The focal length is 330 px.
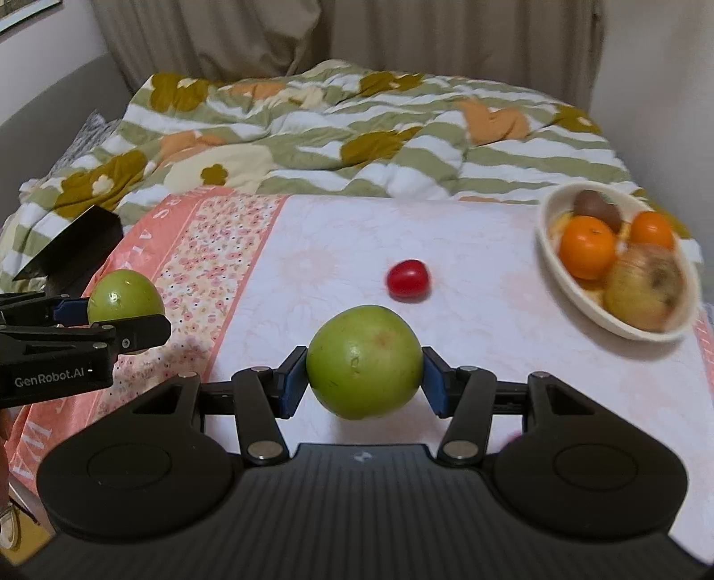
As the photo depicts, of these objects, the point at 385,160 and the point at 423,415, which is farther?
the point at 385,160

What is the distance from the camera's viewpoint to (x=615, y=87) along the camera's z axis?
0.781m

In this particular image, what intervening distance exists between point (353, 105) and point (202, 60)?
799mm

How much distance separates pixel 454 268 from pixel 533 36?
133.6 cm

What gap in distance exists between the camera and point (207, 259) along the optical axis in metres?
0.311

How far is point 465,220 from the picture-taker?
317mm

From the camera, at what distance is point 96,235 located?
25.37 inches

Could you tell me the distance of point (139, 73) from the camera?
1117 millimetres

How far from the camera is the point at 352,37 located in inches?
43.37

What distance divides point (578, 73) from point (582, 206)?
1208mm

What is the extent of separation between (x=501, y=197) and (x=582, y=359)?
1.462ft

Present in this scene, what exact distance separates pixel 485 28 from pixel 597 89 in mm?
503

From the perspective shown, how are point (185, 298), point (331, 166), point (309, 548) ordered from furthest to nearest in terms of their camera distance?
point (331, 166) > point (185, 298) > point (309, 548)

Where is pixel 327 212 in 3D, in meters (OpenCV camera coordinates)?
(-0.034, -0.063, 0.337)

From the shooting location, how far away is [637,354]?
20.7cm

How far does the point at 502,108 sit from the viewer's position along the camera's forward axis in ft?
2.790

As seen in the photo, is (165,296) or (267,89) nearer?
(165,296)

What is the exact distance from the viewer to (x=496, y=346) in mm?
232

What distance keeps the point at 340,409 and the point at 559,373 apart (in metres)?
0.185

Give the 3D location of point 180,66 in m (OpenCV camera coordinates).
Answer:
(-0.818, -0.940, 1.130)

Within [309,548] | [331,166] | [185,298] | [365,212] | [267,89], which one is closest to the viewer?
[309,548]

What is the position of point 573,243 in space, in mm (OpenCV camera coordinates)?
(177, -26, 239)

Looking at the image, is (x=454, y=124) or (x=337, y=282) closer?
(x=337, y=282)
